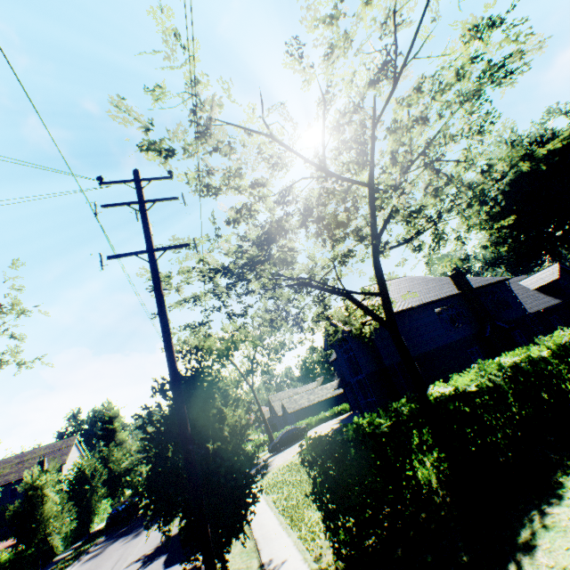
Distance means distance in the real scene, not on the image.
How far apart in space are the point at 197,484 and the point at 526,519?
7.24 m

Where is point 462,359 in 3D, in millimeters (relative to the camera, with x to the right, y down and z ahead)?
(13394, 5606, 21484)

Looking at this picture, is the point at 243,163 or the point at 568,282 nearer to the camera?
the point at 243,163

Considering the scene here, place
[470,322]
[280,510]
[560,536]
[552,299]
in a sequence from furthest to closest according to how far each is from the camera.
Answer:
[552,299], [470,322], [280,510], [560,536]

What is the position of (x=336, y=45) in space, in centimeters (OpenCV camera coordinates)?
(130, -607, 723)

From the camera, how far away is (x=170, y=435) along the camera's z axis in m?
7.16

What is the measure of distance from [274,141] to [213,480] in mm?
9638

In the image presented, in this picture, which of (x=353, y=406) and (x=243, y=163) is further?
(x=353, y=406)

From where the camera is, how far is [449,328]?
32.7 metres

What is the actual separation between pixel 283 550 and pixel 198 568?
16.0 ft

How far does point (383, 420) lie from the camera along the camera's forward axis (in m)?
8.78

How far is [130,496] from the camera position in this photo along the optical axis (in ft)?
147

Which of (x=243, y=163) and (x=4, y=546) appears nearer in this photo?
(x=243, y=163)

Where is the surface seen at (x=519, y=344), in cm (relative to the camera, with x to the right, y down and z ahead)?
(1936, 489, 2352)

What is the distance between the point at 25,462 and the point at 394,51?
71.7 metres

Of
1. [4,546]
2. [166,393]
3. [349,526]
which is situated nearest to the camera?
[349,526]

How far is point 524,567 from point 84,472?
102 feet

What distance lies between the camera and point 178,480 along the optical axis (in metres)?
7.81

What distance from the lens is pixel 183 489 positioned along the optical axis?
746cm

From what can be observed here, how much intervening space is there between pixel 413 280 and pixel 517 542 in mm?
24749

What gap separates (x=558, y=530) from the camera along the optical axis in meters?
5.69

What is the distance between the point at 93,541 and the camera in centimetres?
2234

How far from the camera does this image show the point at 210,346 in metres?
40.7
